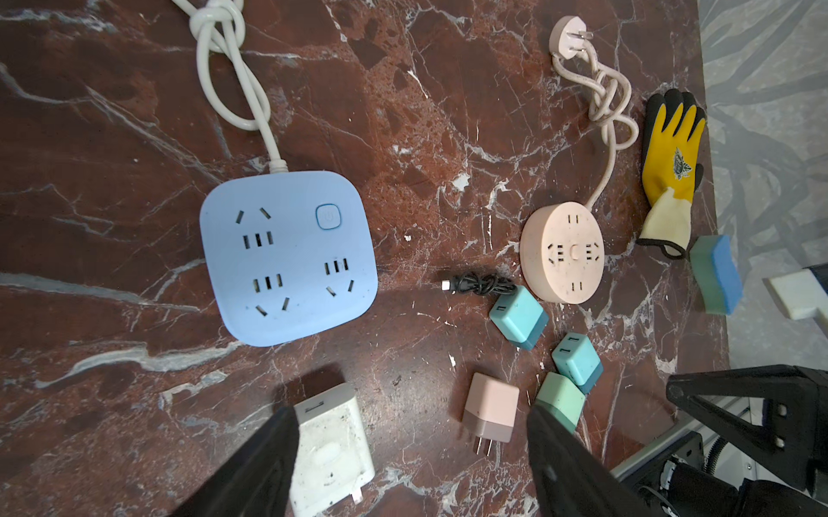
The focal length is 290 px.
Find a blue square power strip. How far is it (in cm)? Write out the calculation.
Pixel: (287, 255)
Edges: (271, 173), (308, 335)
Apparent size = √((308 − 271)² + (335 − 173)²) = 166 px
Actual size ≈ 9.8 cm
Distance = focal length × actual size ÷ apparent size = 290 × 9.8 ÷ 166 = 17.1 cm
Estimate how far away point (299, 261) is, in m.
0.183
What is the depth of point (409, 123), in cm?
25.7
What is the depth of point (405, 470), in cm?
24.2
